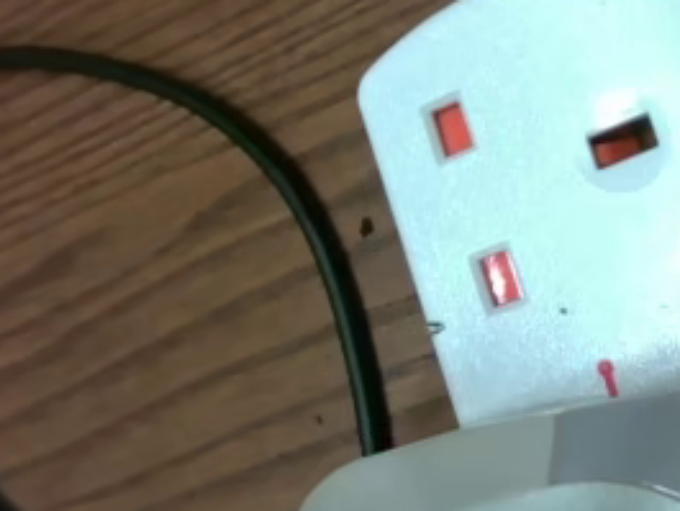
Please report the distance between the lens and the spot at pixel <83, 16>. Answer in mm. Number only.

191

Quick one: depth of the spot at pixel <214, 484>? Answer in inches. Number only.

6.8

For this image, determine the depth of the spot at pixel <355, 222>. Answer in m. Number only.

0.155

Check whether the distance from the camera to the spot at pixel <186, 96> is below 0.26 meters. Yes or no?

yes

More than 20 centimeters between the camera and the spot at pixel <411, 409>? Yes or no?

no

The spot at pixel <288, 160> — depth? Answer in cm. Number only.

16.3

